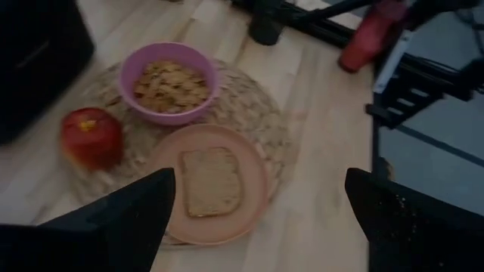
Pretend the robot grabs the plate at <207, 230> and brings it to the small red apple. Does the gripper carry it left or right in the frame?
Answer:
left
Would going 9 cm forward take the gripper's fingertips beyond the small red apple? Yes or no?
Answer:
no
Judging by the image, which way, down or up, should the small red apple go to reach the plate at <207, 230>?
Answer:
down
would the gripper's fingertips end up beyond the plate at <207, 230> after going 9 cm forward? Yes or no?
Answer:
no
